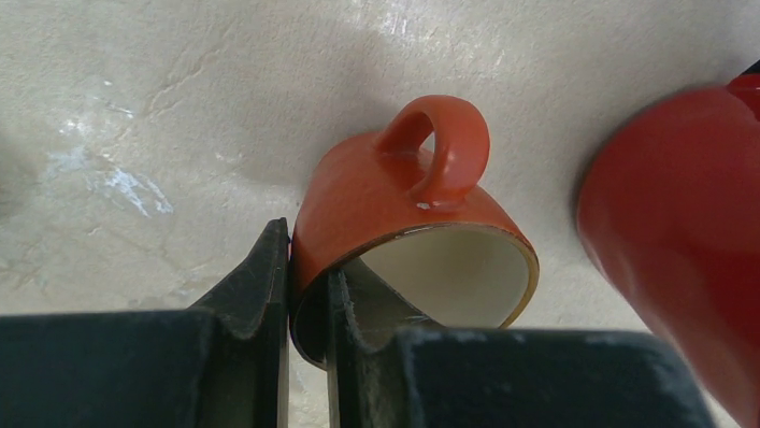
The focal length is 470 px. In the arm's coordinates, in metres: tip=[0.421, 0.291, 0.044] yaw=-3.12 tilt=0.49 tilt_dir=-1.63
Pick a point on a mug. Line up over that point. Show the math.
Mug: pixel (397, 212)
Spot straight below the gripper: (306, 258)
Error right in the image: about 0.018 m
Error up in the image: about 0.033 m
Image right, in the arm's axes = (cos(yaw), sin(yaw)) = (cos(-3.12), sin(-3.12)) = (-1.000, -0.022)
Image up, in the arm's axes = (-sin(yaw), cos(yaw)) = (0.022, -1.000)
Move = error right * image right + error up * image up = 0.018 * (-1.000, -0.022) + 0.033 * (0.022, -1.000) = (-0.017, -0.033) m
Target = tip + move = (0.421, 0.291) + (-0.017, -0.033) = (0.404, 0.258) m
Distance to move = sqrt((-0.017)^2 + (-0.033)^2) = 0.037 m
Lined up already (within 0.02 m)? 0.037 >= 0.02, so no
